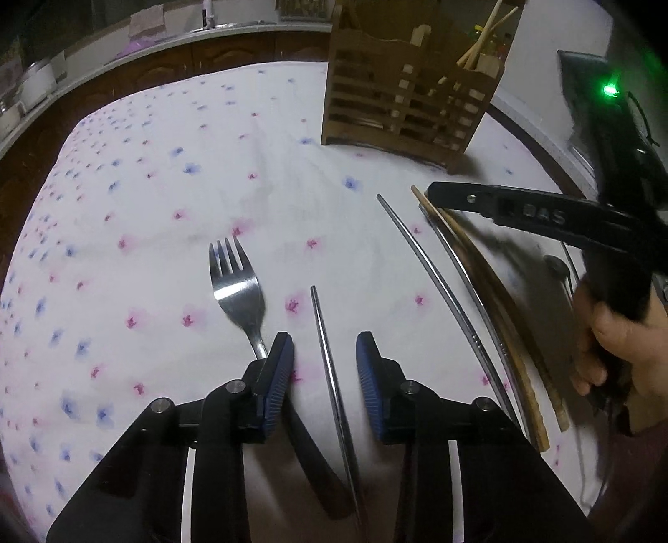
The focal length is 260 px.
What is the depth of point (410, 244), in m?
0.17
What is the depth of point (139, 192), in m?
0.17
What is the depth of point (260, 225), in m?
0.16
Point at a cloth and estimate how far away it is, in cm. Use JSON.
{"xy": [112, 321], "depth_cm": 11.5}
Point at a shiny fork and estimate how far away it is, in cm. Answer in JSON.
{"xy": [235, 283], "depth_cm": 13.1}
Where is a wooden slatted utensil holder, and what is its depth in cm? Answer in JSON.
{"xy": [402, 97], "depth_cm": 17.3}
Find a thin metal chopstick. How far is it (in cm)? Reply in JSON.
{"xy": [485, 362], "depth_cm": 13.0}
